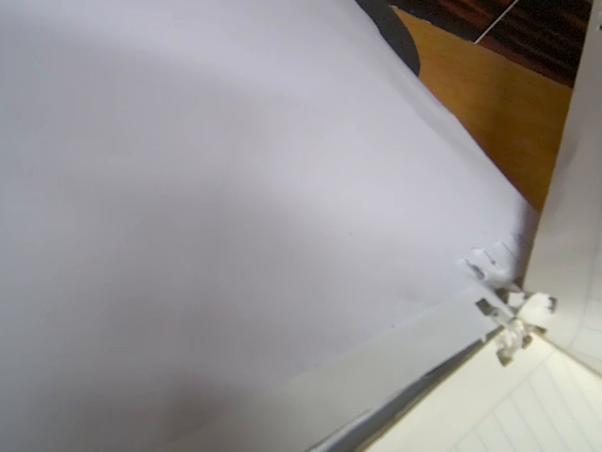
[request] Tell me the distance from the viewpoint to pixel 568,323.
[reply] 139 mm
[request] For this image, is pixel 154,157 less than 200 mm away from the camera?
[reply] Yep
[request] Depth of pixel 448,396 from the viewer?
[reply] 119 mm
[request] How far away does pixel 367,277 sit from the point where this was shot?
[reply] 125 mm
[request] Which lies at the greater depth: pixel 201,2 or pixel 236,209?
[reply] Pixel 201,2
